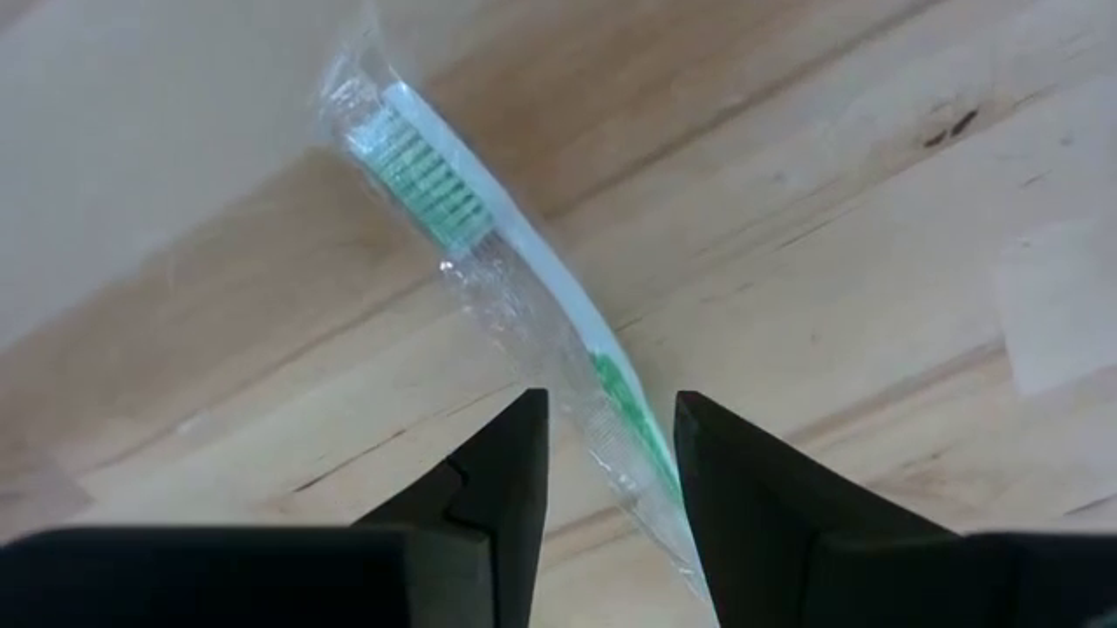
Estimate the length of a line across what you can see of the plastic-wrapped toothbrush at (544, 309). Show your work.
Physical span ≈ 2.3 cm
Endpoints: (500, 344), (578, 283)
Span in pixels = √((578 − 500)² + (344 − 283)²) = 99 px
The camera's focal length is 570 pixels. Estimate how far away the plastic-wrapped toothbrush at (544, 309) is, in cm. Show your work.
Depth = focal length × physical span / span in pixels = 570 × 2.3 / 99 = 13.2 cm
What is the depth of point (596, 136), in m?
0.11
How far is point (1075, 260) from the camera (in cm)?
12.1
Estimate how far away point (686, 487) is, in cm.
9.5
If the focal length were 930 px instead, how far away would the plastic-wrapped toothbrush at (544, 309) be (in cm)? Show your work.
Depth = focal length × physical span / span in pixels = 930 × 2.3 / 99 = 21.6 cm
